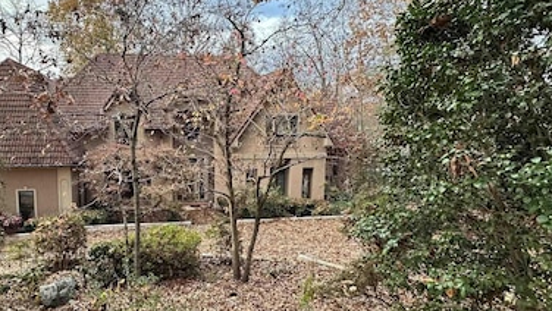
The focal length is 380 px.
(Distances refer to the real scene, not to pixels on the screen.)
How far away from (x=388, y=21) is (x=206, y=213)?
9.39 meters

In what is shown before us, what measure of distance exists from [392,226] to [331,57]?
955 centimetres

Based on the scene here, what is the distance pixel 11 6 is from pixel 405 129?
16.4 ft

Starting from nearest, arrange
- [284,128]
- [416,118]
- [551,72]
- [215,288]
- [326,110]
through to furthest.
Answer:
[551,72], [416,118], [215,288], [284,128], [326,110]

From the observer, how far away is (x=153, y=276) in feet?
24.8

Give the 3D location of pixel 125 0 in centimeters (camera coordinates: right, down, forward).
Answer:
(-279, -286, 665)

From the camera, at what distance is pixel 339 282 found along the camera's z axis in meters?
5.99

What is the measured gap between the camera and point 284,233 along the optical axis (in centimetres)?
1400

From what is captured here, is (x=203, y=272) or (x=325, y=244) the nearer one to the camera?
(x=203, y=272)

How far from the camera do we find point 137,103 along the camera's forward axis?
266 inches

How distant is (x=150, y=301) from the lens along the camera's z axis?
3.14 m

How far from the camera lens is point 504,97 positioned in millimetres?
3285

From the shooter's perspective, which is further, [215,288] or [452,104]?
[215,288]

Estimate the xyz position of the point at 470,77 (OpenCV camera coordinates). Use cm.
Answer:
(143, -59, 329)

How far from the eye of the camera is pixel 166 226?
901cm

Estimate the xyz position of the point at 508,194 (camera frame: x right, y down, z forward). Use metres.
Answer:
(1.67, 0.30, 3.25)

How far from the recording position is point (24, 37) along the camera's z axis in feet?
14.1

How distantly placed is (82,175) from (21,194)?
2322 mm

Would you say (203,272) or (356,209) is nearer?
(356,209)

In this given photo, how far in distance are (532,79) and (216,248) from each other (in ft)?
28.8

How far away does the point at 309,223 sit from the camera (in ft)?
51.2

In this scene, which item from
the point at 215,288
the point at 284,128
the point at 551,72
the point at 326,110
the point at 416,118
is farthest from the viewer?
the point at 326,110

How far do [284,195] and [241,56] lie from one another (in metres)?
11.2
